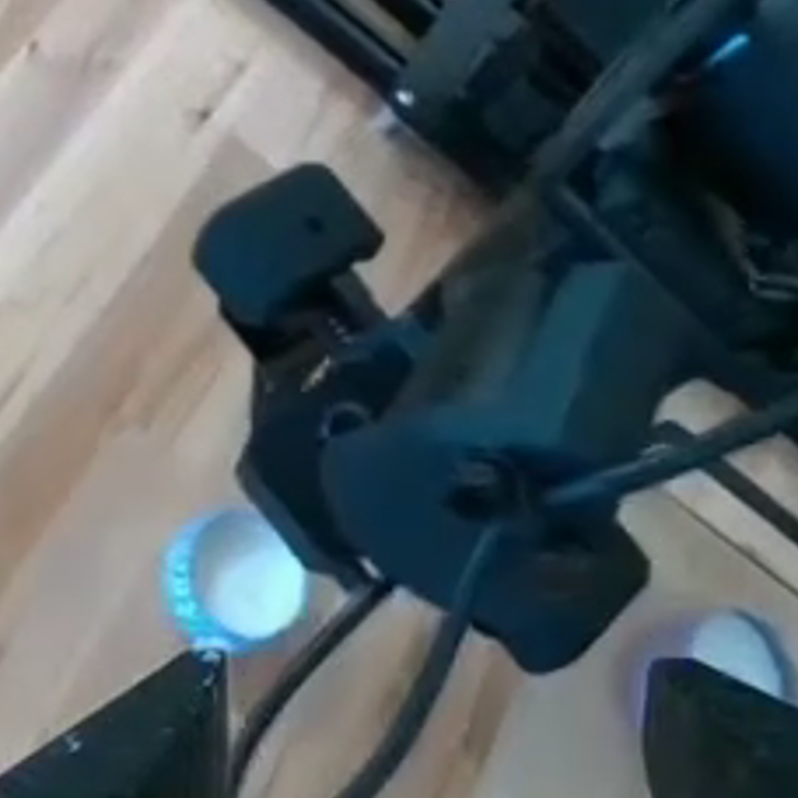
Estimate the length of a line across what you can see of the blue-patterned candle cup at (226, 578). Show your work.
Physical size: about 6.1 cm
Edge pixels: (187, 530), (275, 639)
Size in the image = sqrt((275 - 187)^2 + (639 - 530)^2) = 140 px
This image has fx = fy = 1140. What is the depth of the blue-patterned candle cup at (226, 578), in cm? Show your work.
Distance from the camera = focal length * physical size / size in the image = 1140 * 6.1 / 140 = 49.7 cm
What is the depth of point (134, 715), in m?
0.090
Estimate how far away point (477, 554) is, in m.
0.267
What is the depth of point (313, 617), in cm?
54.5
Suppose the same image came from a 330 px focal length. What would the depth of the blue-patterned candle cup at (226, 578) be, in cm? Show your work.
Distance from the camera = focal length * physical size / size in the image = 330 * 6.1 / 140 = 14.4 cm
